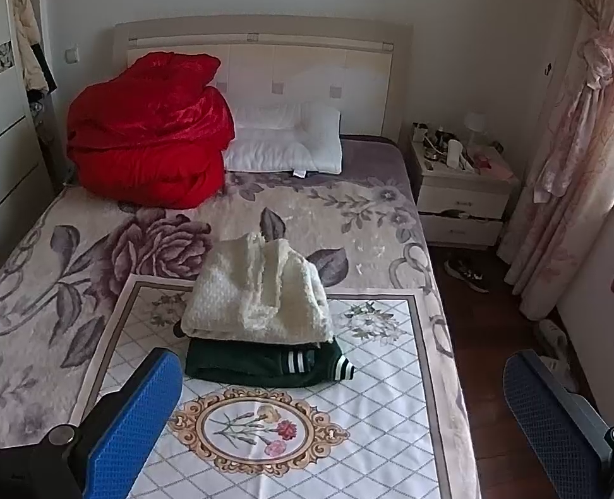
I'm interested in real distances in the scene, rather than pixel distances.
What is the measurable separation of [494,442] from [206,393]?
114.6 cm

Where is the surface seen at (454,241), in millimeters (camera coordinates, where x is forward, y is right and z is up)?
(2192, 867, 45)

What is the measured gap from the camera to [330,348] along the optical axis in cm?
103.7

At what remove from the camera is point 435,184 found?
6.340 feet

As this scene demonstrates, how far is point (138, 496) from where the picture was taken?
74.3 cm

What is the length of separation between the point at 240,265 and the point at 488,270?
1579mm

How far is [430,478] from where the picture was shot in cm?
81.9

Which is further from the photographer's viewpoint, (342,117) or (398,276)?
(342,117)

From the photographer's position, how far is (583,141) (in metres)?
1.277

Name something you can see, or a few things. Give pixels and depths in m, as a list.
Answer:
- dark floor (484,369): 1.595 m
- bedside cabinet (462,191): 1.959 m

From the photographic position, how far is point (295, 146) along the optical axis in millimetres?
1877

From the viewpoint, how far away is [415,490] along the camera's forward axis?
0.797 m

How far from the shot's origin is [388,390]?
1.023 m

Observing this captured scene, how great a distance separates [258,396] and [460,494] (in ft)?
1.937

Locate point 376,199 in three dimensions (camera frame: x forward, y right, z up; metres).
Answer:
(1.739, 0.311, 0.224)

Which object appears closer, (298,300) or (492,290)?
(298,300)

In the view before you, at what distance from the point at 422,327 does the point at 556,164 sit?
960 millimetres
